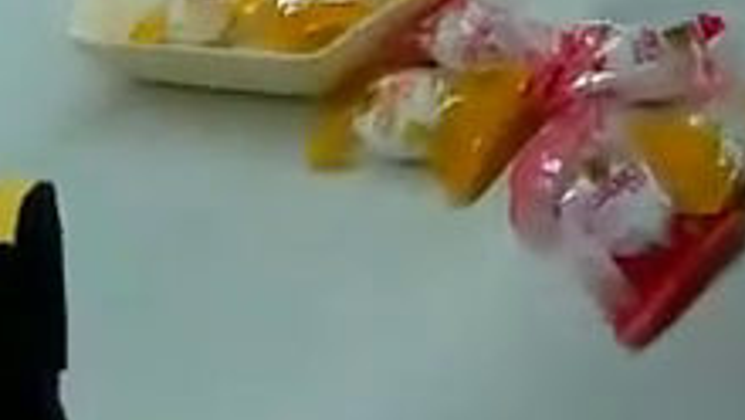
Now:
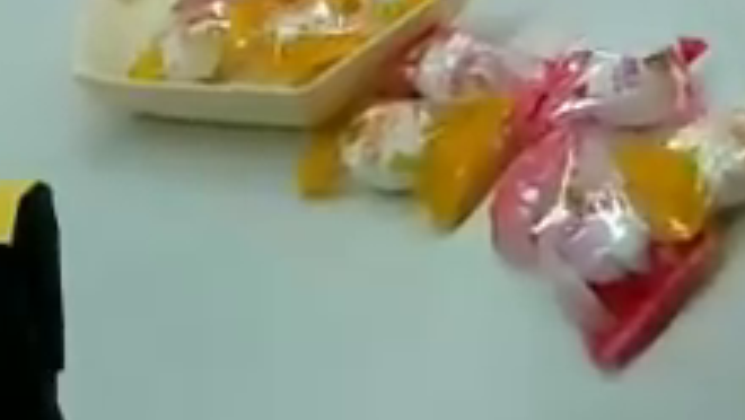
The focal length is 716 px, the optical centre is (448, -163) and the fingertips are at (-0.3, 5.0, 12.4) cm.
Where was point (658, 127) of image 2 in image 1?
[678, 102]
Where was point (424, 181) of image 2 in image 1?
[440, 151]
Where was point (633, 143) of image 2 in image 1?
[652, 117]
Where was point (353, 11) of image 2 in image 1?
out of view
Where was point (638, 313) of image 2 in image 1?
[662, 288]
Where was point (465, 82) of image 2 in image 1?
[480, 52]
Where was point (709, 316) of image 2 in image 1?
[733, 293]
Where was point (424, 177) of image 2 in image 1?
[440, 148]
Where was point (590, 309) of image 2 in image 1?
[614, 284]
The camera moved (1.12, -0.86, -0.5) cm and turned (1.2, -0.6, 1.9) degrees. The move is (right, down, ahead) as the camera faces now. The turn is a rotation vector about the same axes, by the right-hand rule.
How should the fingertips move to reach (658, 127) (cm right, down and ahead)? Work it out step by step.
In image 1: (678, 102)
Lens distortion: large, but it mostly cancels out here
Without the rotation = (678, 102) rotated by (-1.2, 0.6, -1.9) degrees = (697, 112)
Shift in x = 697 − 658 = 39 px
Pixels from centre = 697 − 448 = 249 px
Depth = (focal length × move right − pixels from centre × move ahead) / shift = (716 × 1.12 − 249 × (-0.5)) / 39 = (801.92 − (-124.5)) / 39 = 926.42 / 39 = 23.8 cm
Right of the camera ≈ 7.6 cm
Down from the camera ≈ 10.5 cm
Offset = (right, down, depth) − fingertips = (7.6, 10.5, 23.8) − (-0.3, 5.0, 12.4) = (7.9, 5.5, 11.4) cm
Is that point where the fingertips would close? no
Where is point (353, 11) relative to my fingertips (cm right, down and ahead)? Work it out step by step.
In image 1: out of view, so can't triangulate
Depth by eye ≈ 32.2 cm
Right of the camera ≈ -4.4 cm
Down from the camera ≈ 8.1 cm
Offset = (right, down, depth) − fingertips = (-4.4, 8.1, 32.2) − (-0.3, 5.0, 12.4) = (-4.1, 3.1, 19.8) cm
Is that point where the fingertips would close? no
